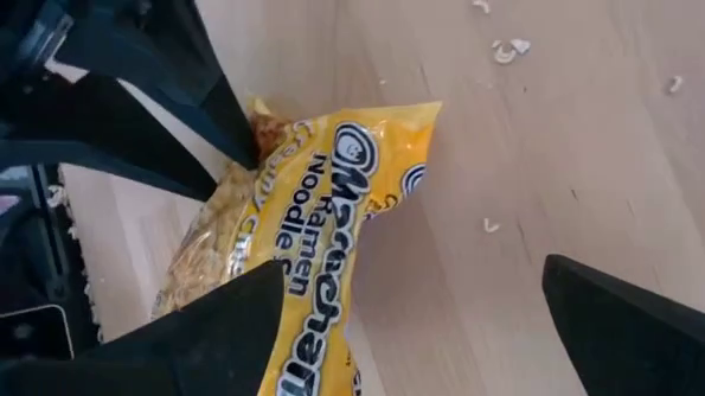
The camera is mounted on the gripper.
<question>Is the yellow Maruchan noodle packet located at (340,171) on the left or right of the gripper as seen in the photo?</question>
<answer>left</answer>
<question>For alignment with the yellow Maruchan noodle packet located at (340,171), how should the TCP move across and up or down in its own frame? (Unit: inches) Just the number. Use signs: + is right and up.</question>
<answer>-1.0, 0.8</answer>
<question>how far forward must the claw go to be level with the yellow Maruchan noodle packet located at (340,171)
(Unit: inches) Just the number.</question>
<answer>1.6</answer>
